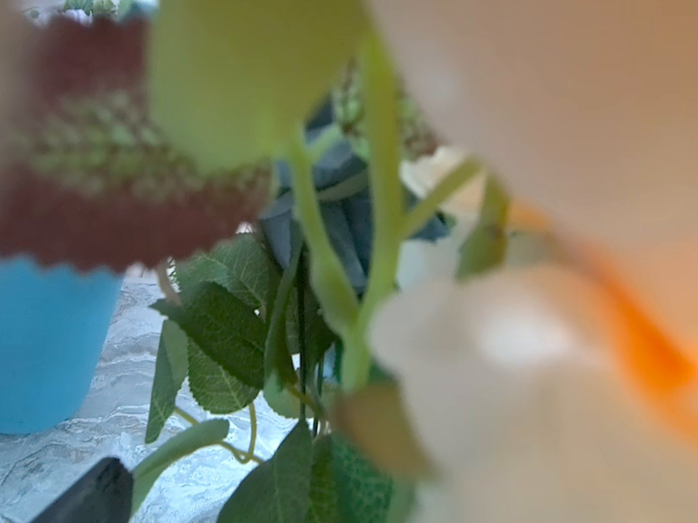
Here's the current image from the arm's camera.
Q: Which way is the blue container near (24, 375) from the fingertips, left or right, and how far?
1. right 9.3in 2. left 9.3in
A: 2
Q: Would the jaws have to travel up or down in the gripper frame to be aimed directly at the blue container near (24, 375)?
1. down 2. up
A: 1
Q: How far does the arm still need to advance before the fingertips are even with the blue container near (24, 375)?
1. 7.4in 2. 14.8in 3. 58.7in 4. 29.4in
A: 1
